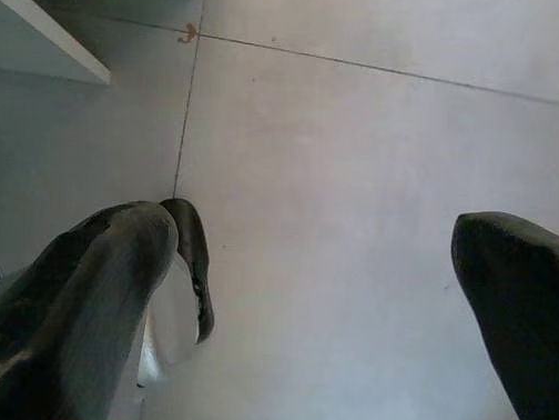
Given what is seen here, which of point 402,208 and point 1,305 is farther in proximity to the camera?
point 402,208

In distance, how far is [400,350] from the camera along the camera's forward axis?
693 mm

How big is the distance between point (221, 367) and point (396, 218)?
1.101 ft

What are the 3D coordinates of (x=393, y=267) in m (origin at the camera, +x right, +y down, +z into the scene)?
(0.167, 0.084, 0.673)

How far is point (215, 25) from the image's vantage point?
59.9 centimetres

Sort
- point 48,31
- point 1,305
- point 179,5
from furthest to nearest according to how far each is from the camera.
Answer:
point 179,5 → point 48,31 → point 1,305

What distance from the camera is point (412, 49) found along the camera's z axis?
2.096 ft

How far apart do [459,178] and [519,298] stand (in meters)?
0.629

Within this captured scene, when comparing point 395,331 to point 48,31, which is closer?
point 48,31

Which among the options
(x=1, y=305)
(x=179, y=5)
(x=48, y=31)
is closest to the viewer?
(x=1, y=305)

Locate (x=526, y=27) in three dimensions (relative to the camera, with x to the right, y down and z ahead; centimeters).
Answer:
(35.9, -26.6, 65.7)

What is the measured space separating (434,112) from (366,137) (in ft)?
0.352

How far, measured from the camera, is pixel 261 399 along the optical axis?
2.224 feet

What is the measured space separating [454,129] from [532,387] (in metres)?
0.635

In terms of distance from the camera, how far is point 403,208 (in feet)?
2.168

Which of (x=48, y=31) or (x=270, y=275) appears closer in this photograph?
(x=48, y=31)

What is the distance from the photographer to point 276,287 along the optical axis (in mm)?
655

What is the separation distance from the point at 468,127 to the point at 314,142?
23.0cm

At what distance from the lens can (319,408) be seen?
69.1 centimetres

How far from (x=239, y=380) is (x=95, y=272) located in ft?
2.134

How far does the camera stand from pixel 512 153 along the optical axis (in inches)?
26.42

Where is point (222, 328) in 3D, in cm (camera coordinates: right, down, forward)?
(-8.3, 17.0, 65.3)

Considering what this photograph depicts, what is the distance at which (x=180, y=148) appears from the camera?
61.1cm
